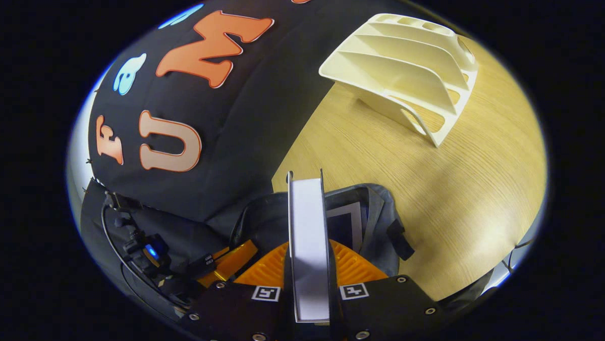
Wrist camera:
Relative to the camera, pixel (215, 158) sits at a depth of 616 mm.
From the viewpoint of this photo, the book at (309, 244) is 119 mm away.
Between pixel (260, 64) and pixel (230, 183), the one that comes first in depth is pixel (260, 64).
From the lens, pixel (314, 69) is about 505 mm away.
